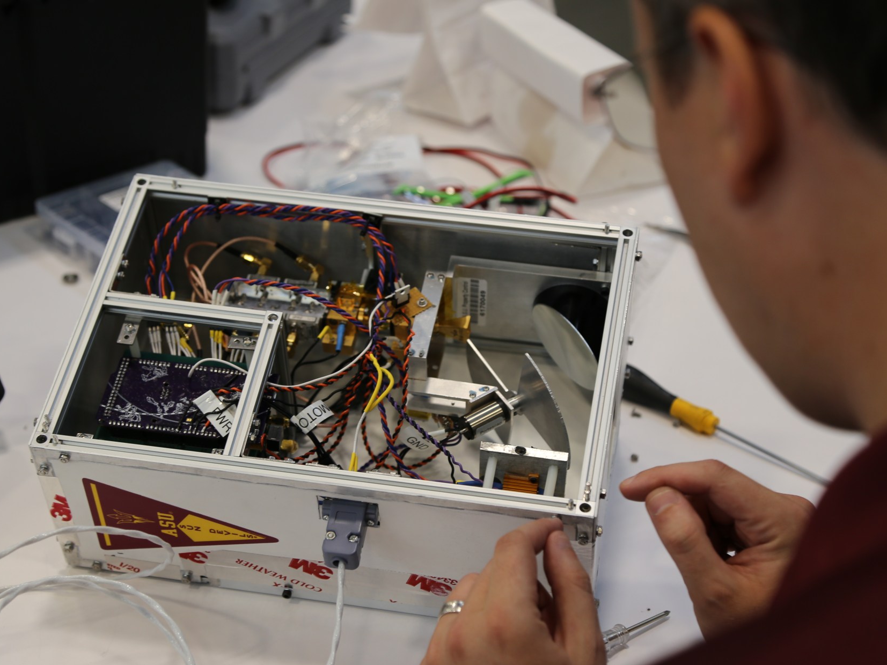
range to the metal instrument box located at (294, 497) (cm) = 68.1
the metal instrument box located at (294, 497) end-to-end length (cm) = 29.4
